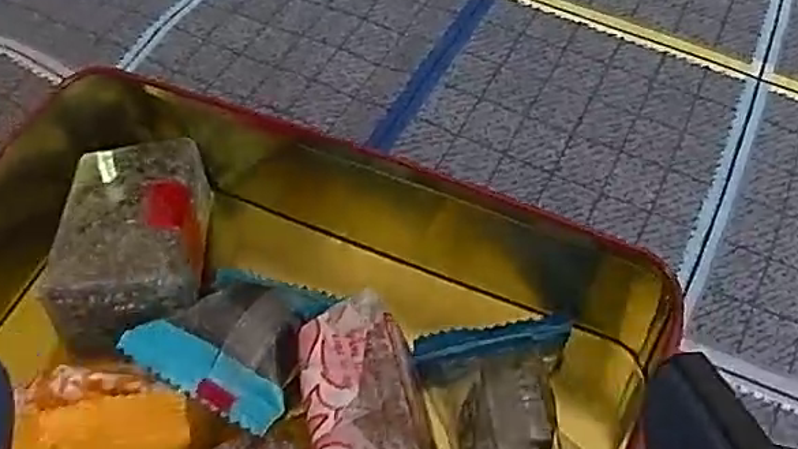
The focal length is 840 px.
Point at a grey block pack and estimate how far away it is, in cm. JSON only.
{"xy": [133, 243], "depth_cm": 20.9}
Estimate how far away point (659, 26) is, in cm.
28.4
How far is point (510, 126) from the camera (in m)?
0.262
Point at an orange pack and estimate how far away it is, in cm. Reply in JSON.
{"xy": [102, 433], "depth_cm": 17.8}
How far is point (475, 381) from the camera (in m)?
0.189
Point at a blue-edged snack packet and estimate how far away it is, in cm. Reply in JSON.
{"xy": [504, 429], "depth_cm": 17.6}
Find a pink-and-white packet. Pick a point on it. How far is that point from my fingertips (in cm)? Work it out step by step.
Where the fingertips would meet: pixel (330, 356), depth ≈ 12.9 cm
Pink-and-white packet: pixel (368, 399), depth ≈ 17.6 cm
Forward = object depth − fingertip depth = 17.6 − 12.9 = 4.7 cm
Right of the fingertips ≈ 0.9 cm
Down from the fingertips ≈ 2.3 cm
Total distance = √(forward² + right² + down²) = √(4.7² + 0.9² + 2.3²) = 5.3 cm
